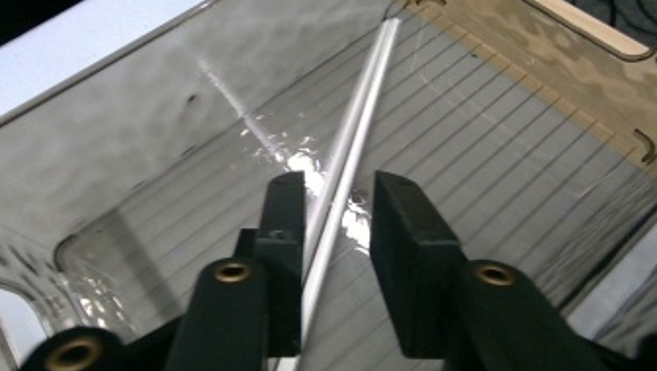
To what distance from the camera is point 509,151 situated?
0.695 ft

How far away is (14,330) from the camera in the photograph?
0.410 ft

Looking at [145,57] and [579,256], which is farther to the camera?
[579,256]

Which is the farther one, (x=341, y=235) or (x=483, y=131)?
(x=483, y=131)

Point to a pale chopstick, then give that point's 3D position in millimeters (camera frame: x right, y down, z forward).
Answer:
(360,106), at (16, -41, 223)

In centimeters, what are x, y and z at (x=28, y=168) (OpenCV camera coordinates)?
(-11.4, -0.6, 15.3)

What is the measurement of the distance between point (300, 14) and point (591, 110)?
0.15 m

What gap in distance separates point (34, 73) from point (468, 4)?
0.848ft

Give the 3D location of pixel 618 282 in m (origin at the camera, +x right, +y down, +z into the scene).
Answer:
(0.119, 0.040, 0.184)

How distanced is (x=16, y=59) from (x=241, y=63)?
16.0 cm

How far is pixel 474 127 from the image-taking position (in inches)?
8.57

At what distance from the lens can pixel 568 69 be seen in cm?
22.2

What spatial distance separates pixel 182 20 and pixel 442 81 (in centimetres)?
13.8

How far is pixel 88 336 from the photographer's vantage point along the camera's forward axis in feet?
0.20

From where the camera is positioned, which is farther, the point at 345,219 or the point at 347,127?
the point at 347,127

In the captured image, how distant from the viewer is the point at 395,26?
24.7 centimetres

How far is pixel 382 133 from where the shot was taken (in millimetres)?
217

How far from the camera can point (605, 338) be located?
0.17 meters
